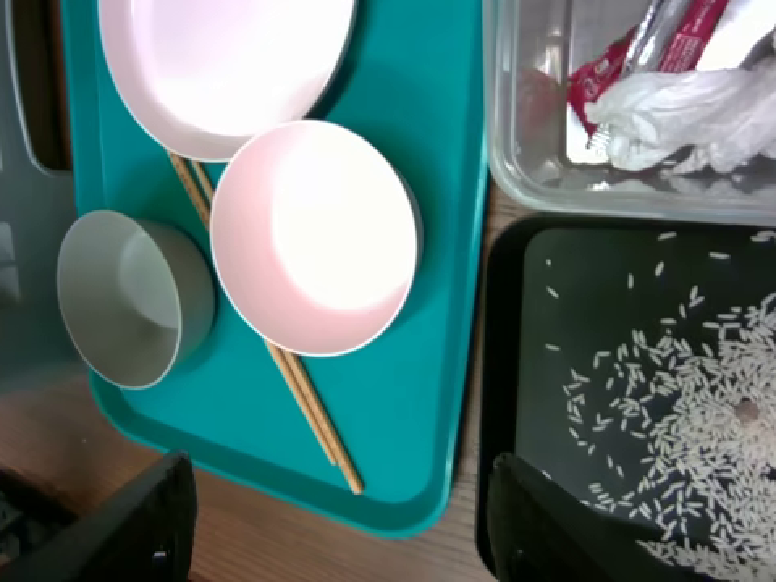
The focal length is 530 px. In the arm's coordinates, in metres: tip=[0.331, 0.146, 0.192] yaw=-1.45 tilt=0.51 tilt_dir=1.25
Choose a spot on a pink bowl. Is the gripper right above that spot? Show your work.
Pink bowl: pixel (314, 210)
Where the gripper would land: (512, 288)
Error right in the picture ≈ -0.113 m
Error up in the picture ≈ 0.034 m
Picture right, in the arm's axes = (cos(yaw), sin(yaw)) = (cos(-1.45), sin(-1.45)) = (0.121, -0.993)
Picture up, in the arm's axes = (-sin(yaw), cos(yaw)) = (0.993, 0.121)
Move = error right × picture right + error up × picture up = -0.113 × (0.121, -0.993) + 0.034 × (0.993, 0.121) = (0.020, 0.116) m
New position = tip + move = (0.331, 0.146) + (0.020, 0.116) = (0.351, 0.262) m
Length of the move = √(0.020² + 0.116²) = 0.118 m
Lined up (within 0.02 m)? 0.118 ≥ 0.02, so no
